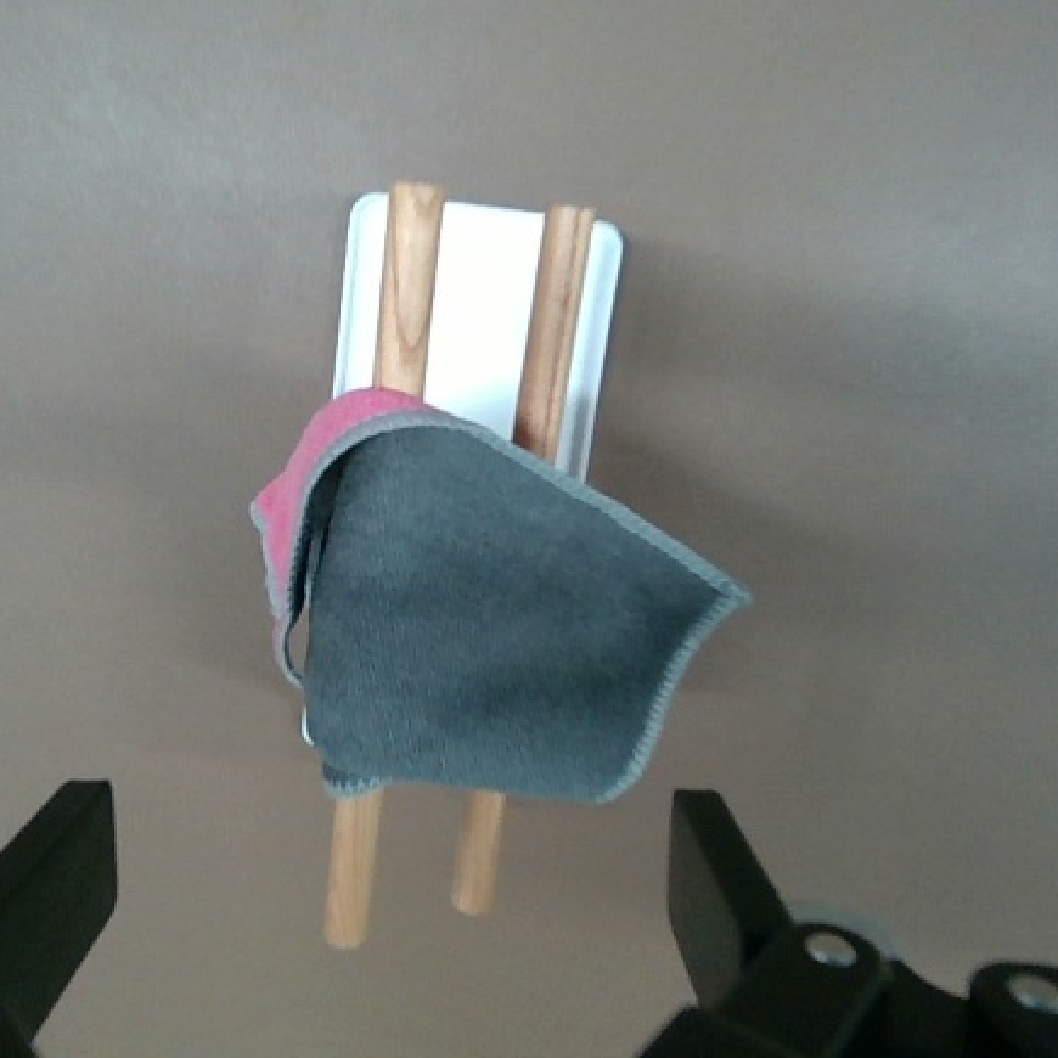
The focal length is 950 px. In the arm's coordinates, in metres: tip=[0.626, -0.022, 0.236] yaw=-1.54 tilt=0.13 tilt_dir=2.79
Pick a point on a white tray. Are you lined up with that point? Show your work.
White tray: pixel (487, 256)
Spot straight below the gripper: (437, 621)
Error right in the image ≈ 0.014 m
Error up in the image ≈ 0.105 m
Image right, in the arm's axes = (cos(yaw), sin(yaw)) = (cos(-1.54), sin(-1.54)) = (0.031, -1.000)
Image up, in the arm's axes = (-sin(yaw), cos(yaw)) = (1.000, 0.031)
Move = error right * image right + error up * image up = 0.014 * (0.031, -1.000) + 0.105 * (1.000, 0.031) = (0.105, -0.011) m
Goal = tip + move = (0.626, -0.022) + (0.105, -0.011) = (0.731, -0.033) m
Distance to move = sqrt(0.105^2 + (-0.011)^2) = 0.106 m
Lined up (within 0.02 m)? 0.106 >= 0.02, so no
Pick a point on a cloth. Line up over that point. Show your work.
Cloth: pixel (509, 626)
Spot straight below the gripper: (437, 621)
Error right in the image ≈ 0.021 m
Error up in the image ≈ -0.004 m
Image right, in the arm's axes = (cos(yaw), sin(yaw)) = (cos(-1.54), sin(-1.54)) = (0.031, -1.000)
Image up, in the arm's axes = (-sin(yaw), cos(yaw)) = (1.000, 0.031)
Move = error right * image right + error up * image up = 0.021 * (0.031, -1.000) + (-0.004) * (1.000, 0.031) = (-0.003, -0.021) m
Goal = tip + move = (0.626, -0.022) + (-0.003, -0.021) = (0.623, -0.043) m
Distance to move = sqrt((-0.003)^2 + (-0.021)^2) = 0.021 m
Lined up already (within 0.02 m)? 0.021 >= 0.02, so no
